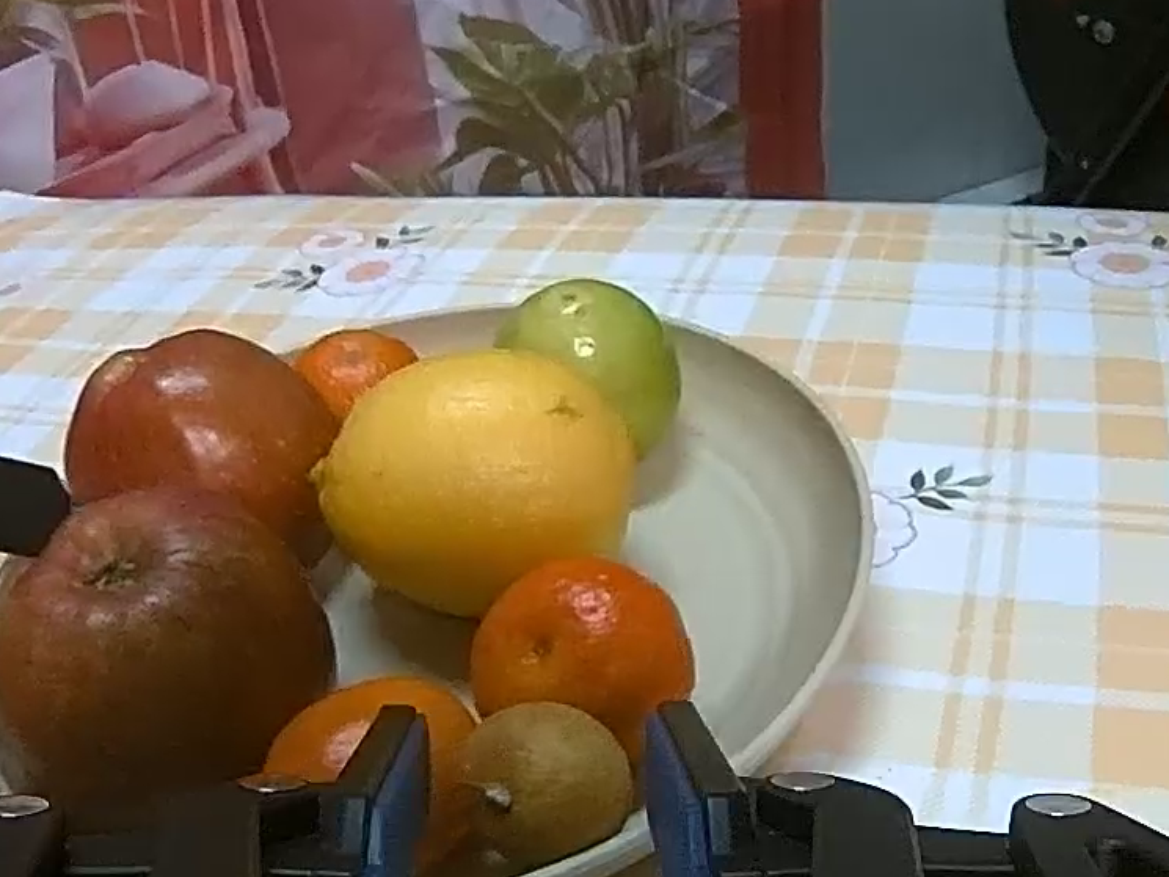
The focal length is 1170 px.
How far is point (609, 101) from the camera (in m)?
0.90
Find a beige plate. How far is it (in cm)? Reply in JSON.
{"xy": [757, 523], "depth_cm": 25.8}
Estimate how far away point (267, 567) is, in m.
0.20
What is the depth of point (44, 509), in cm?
21.3
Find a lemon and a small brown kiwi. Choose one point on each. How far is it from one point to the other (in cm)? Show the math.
Lemon: pixel (477, 466), depth ≈ 21.8 cm
Small brown kiwi: pixel (548, 778), depth ≈ 16.8 cm
Offset in the image plane ≈ 4.7 cm
Depth offset = 21.8 - 16.8 = 5.0 cm
Total distance = sqrt(offset in the image plane^2 + depth offset^2) = sqrt(4.7^2 + 5.0^2) = 6.9 cm
